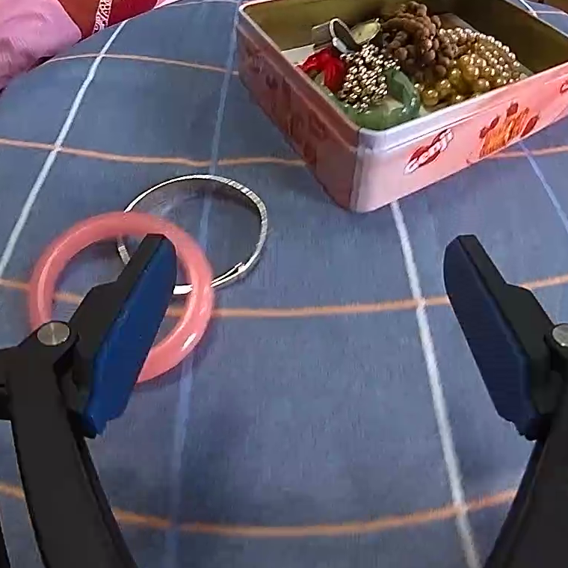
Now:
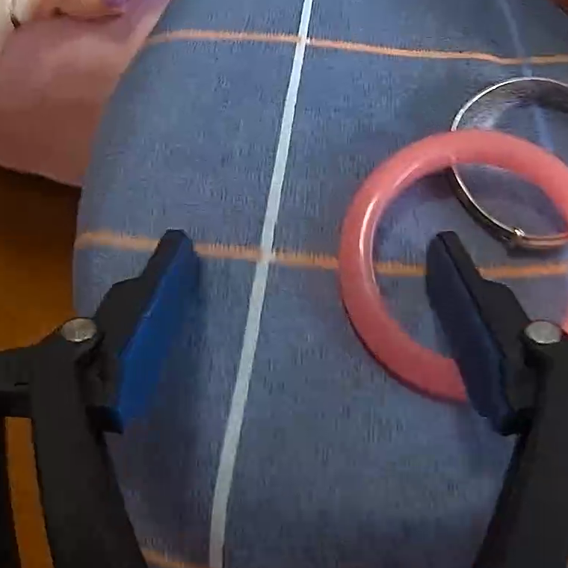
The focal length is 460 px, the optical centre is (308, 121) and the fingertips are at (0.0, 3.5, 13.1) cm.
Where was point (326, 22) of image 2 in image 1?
[77, 134]
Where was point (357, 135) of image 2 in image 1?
[69, 214]
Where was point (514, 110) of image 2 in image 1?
[190, 200]
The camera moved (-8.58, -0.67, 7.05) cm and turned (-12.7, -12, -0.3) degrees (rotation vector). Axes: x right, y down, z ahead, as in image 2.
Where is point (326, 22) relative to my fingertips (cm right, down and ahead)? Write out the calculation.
In image 1: (77, 134)
Lens distortion: too large to triangulate
Depth by eye ≈ 18.0 cm
Right of the camera = (x − centre x) × depth / focal length = (326 − 308) × 18.0 / 460 = 0.7 cm
Down from the camera = (y − centre y) × depth / focal length = (22 − 121) × 18.0 / 460 = -3.9 cm
From the fingertips = (right, down, depth) − fingertips = (0.7, -3.9, 18.0) − (0.0, 3.5, 13.1) = (0.7, -7.4, 4.9) cm
Between the fingers? no
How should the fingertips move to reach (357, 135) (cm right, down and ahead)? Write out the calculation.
In image 1: (69, 214)
Lens distortion: too large to triangulate
Depth by eye ≈ 14.5 cm
Right of the camera = (x − centre x) × depth / focal length = (357 − 308) × 14.5 / 460 = 1.5 cm
Down from the camera = (y − centre y) × depth / focal length = (135 − 121) × 14.5 / 460 = 0.4 cm
From the fingertips = (right, down, depth) − fingertips = (1.5, 0.4, 14.5) − (0.0, 3.5, 13.1) = (1.5, -3.1, 1.4) cm
Between the fingers? no
